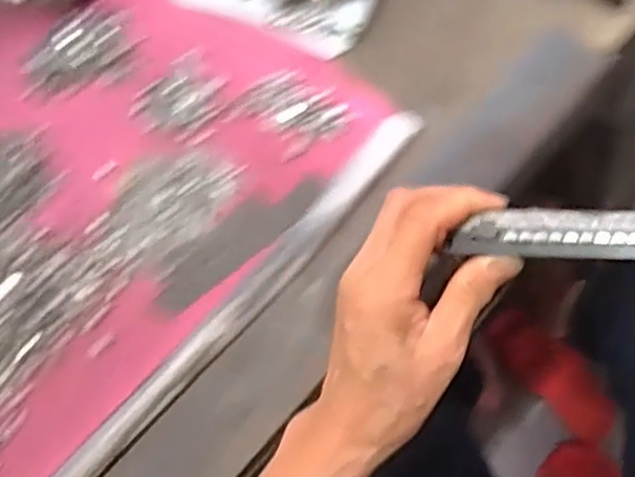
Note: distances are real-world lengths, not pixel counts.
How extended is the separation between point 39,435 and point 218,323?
0.371 ft

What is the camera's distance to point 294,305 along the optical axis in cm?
45.2

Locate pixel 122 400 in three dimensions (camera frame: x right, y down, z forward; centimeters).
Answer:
(-10.3, 8.9, 46.1)

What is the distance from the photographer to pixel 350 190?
0.453 metres

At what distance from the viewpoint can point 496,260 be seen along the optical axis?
0.325 metres

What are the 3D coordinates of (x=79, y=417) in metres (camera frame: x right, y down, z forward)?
(-0.126, 0.098, 0.465)

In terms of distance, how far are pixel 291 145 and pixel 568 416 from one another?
72.9 cm

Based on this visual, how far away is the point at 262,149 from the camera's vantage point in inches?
18.85

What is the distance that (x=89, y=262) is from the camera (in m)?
0.492

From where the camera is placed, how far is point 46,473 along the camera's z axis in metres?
0.464

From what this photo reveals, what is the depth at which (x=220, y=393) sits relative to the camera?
45.4cm

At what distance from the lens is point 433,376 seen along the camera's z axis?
0.326 meters

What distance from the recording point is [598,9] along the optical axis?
439 mm

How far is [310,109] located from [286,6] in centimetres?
8.9

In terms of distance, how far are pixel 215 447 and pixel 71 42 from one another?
0.994ft

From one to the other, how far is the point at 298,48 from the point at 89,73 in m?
0.150

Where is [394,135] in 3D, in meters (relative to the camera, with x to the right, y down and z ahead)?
(0.052, -0.068, 0.452)

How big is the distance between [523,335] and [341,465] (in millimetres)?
765
